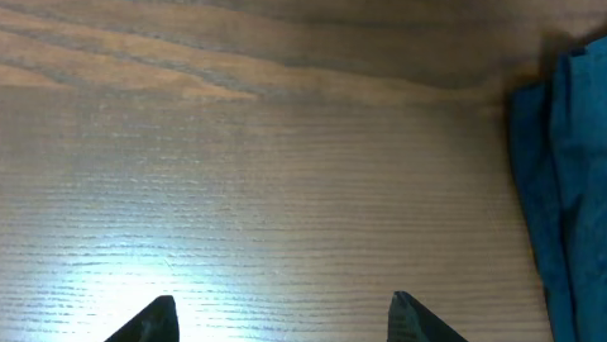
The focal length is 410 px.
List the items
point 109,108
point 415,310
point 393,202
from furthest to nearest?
point 393,202 → point 109,108 → point 415,310

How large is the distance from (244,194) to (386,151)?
0.09 metres

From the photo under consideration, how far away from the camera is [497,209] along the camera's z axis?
0.27 meters

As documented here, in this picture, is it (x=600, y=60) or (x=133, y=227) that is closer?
(x=133, y=227)

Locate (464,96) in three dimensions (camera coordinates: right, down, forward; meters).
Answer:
(0.099, -0.046, 0.260)

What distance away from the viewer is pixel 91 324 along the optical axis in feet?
0.75

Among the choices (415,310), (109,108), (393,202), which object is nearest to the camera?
(415,310)

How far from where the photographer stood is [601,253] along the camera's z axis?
0.27m

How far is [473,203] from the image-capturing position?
26.4 centimetres

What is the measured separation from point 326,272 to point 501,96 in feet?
0.51

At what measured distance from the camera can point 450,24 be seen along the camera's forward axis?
10.09 inches

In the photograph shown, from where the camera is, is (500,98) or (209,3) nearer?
(209,3)

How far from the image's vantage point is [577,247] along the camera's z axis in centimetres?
26.4

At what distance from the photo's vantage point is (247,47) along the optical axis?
23.6 cm

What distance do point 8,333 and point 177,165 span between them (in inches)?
5.33

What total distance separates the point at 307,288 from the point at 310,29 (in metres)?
0.15

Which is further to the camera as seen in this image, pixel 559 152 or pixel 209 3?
pixel 559 152

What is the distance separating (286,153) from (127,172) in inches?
3.62

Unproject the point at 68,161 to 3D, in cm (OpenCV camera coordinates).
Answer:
(-13.2, -0.5, 22.2)

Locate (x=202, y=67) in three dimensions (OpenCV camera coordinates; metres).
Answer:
(-0.058, -0.059, 0.232)

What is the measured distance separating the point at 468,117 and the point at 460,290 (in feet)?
0.36

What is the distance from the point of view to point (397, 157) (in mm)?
255

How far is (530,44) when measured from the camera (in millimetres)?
266
